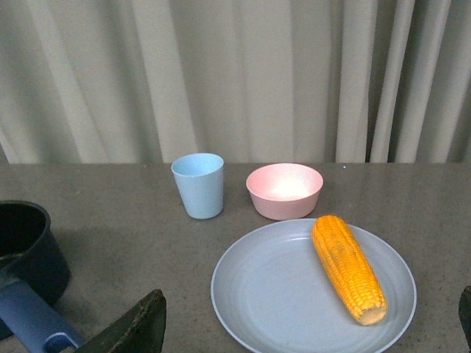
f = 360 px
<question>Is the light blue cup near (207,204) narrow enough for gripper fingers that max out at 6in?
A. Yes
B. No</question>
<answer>A</answer>
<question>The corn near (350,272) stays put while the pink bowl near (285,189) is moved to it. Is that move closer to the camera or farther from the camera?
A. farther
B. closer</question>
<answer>B</answer>
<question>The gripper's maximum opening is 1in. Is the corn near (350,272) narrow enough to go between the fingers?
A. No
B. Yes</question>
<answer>A</answer>
